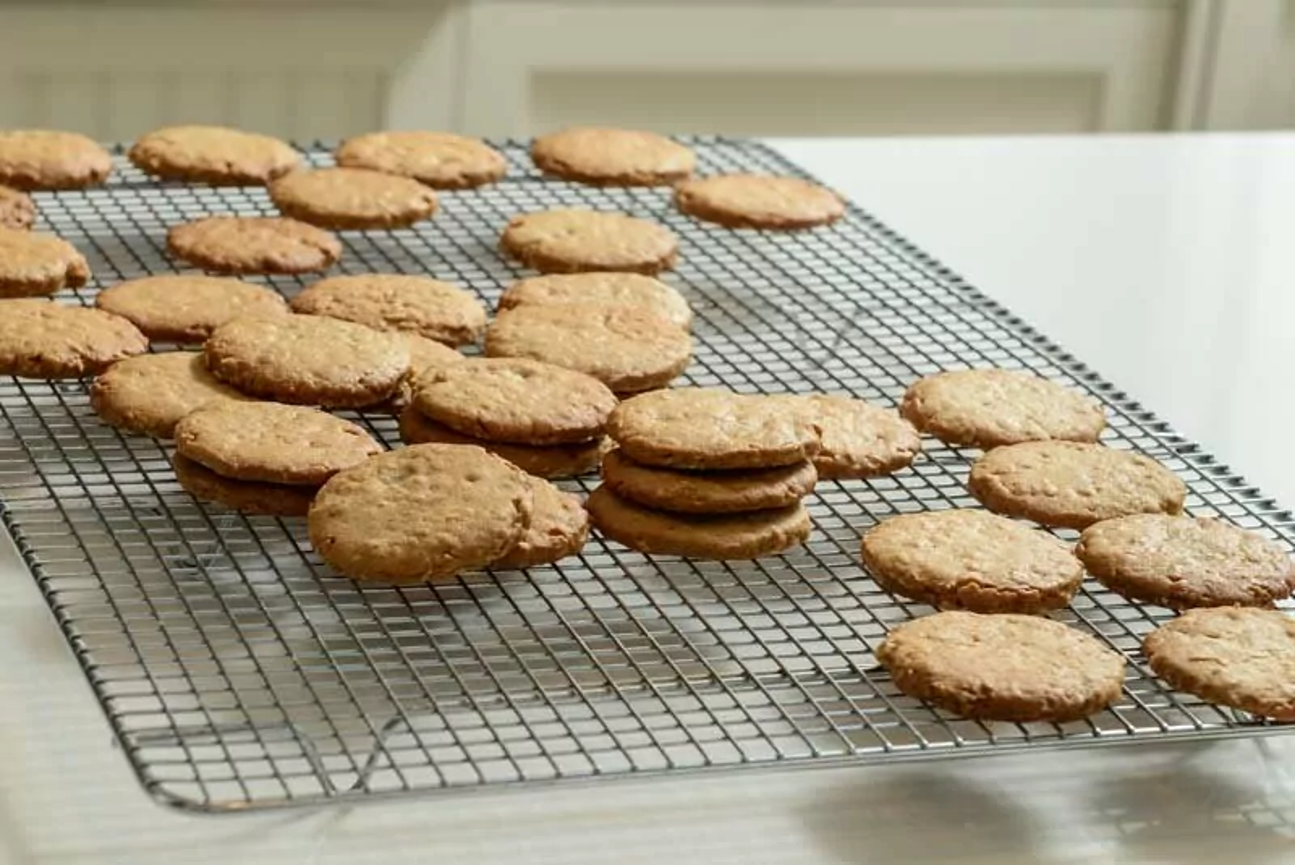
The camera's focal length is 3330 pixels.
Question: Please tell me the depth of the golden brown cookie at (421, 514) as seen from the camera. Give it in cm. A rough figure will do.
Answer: 102

